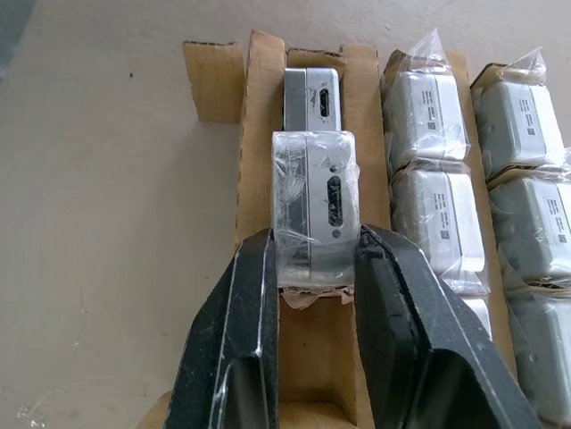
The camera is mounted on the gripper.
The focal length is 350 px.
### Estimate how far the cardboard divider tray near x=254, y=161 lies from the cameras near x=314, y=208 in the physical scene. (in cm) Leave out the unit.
4.5

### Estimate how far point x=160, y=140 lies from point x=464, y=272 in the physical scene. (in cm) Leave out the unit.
14.2

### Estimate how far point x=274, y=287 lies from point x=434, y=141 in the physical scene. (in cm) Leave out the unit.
9.1

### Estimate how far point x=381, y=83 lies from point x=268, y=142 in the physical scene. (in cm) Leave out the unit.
6.4

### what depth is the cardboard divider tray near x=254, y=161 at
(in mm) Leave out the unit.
133

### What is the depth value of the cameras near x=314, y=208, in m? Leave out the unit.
0.096

